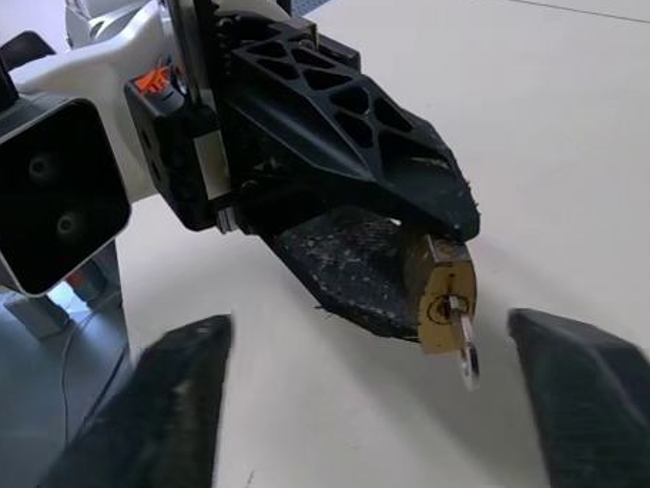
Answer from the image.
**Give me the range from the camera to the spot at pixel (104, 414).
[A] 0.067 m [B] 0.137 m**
A

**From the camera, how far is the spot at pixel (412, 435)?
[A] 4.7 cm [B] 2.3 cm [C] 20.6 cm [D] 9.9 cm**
C

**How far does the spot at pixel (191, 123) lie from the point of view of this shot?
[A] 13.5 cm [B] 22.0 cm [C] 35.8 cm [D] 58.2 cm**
A

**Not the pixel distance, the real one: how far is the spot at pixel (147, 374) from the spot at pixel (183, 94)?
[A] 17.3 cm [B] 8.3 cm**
B

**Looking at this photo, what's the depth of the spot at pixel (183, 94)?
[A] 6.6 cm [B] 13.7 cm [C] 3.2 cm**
B

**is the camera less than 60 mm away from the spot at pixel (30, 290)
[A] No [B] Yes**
A

